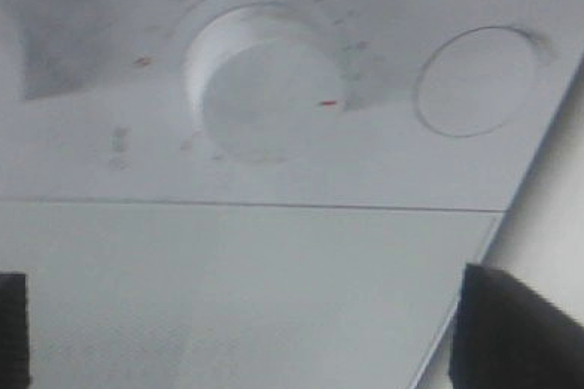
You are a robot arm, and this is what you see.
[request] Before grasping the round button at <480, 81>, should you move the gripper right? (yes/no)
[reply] Yes.
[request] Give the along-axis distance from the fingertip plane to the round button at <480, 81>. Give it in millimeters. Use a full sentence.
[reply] The gripper's remaining advance to be level with the round button at <480, 81> is 91 mm.
